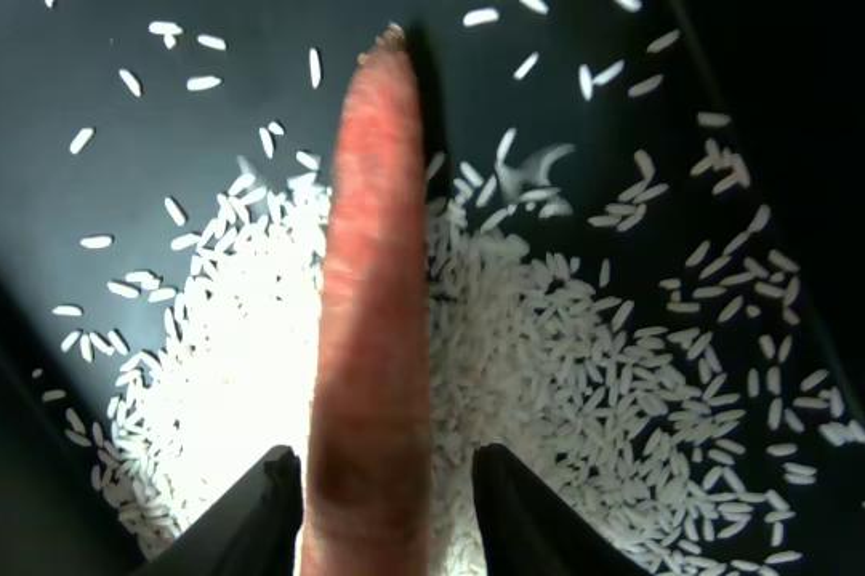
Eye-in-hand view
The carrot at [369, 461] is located 0.4 cm from the end effector's fingertips.
